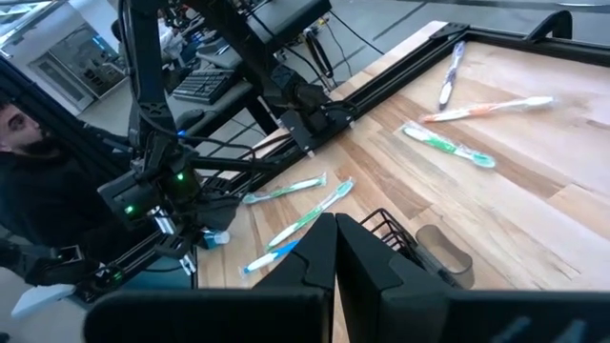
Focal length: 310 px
Prompt: Between the point at x=98, y=271 and the point at x=139, y=69, which is nearer the lens? Answer in a sentence.
Response: In the depth comparison of the point at x=139, y=69 and the point at x=98, y=271, the closer one is the point at x=139, y=69.

Prompt: I wonder if the point at x=377, y=273 is further away from the camera than the point at x=15, y=34. Reply YES or NO.
Response: NO

Prompt: I'd like the distance from the camera to the point at x=280, y=24. Answer in a sentence.
Response: Measured from the camera, the point at x=280, y=24 is 101.2 centimeters away.

Prompt: Which would the camera see as farther away: the point at x=554, y=240 or the point at x=215, y=74? Answer in a sentence.
Response: Of the point at x=554, y=240 and the point at x=215, y=74, the one farther from the camera is the point at x=215, y=74.

